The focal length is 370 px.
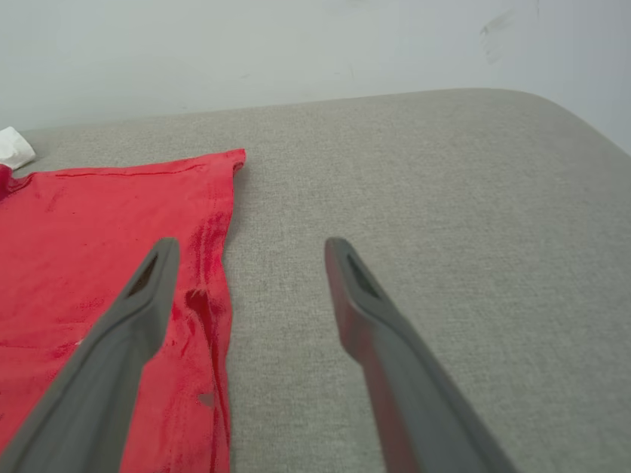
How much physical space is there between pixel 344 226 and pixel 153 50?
439 mm

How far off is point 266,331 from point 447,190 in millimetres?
179

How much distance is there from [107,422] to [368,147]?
316 mm

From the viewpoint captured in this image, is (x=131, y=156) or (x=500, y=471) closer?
(x=500, y=471)

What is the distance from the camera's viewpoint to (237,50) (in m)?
0.52

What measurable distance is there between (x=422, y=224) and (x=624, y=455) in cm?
15.1

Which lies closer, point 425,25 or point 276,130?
point 276,130

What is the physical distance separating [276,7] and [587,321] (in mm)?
492

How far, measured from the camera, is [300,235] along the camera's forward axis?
25.7cm

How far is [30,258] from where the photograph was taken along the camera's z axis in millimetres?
230

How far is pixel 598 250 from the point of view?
10.40 inches

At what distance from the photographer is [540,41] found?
1.902 ft

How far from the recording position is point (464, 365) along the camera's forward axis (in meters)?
0.20

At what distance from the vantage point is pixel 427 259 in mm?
248

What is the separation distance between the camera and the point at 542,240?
0.27 m

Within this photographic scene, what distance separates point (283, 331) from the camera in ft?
0.68

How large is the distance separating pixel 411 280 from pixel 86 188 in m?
0.27

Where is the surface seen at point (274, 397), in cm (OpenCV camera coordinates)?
(-2.1, 8.0, 18.3)

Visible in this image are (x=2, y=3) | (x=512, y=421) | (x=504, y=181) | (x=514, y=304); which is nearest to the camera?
(x=512, y=421)

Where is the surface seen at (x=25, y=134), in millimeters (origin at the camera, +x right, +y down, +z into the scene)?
(-351, -125, 387)

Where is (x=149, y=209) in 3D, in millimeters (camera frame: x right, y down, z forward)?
(-128, -22, 269)

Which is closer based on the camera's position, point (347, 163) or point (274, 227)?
point (274, 227)

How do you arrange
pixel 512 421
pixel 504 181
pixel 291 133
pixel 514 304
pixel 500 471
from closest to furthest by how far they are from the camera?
pixel 500 471 < pixel 512 421 < pixel 514 304 < pixel 504 181 < pixel 291 133
